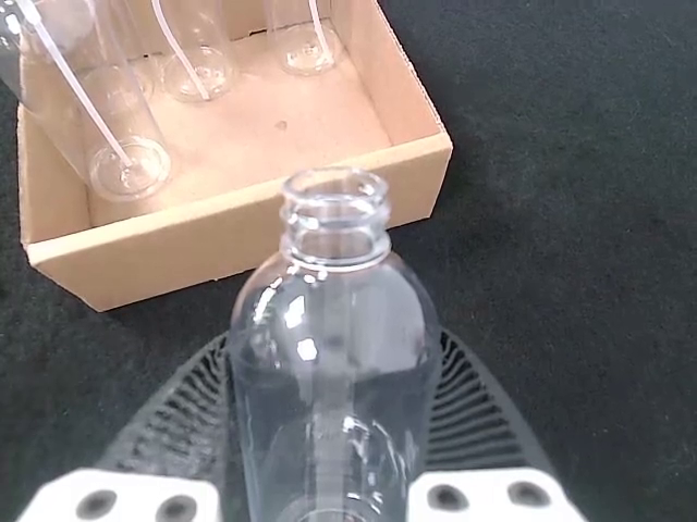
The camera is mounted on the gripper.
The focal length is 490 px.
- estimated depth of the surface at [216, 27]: 0.241 m
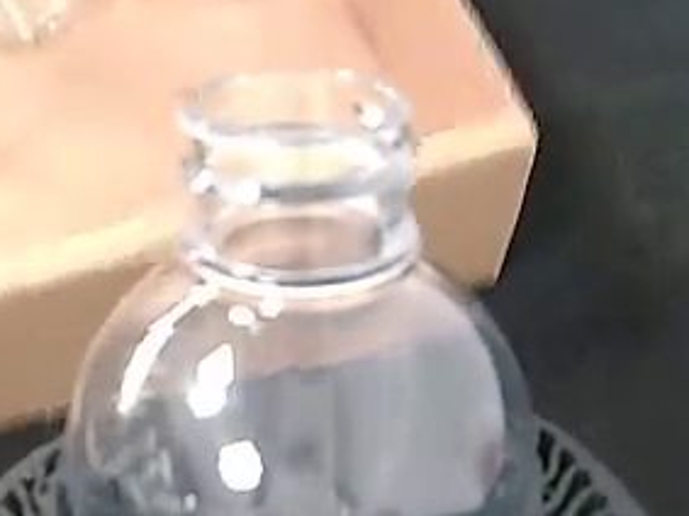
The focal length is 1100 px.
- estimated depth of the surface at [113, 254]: 0.191 m
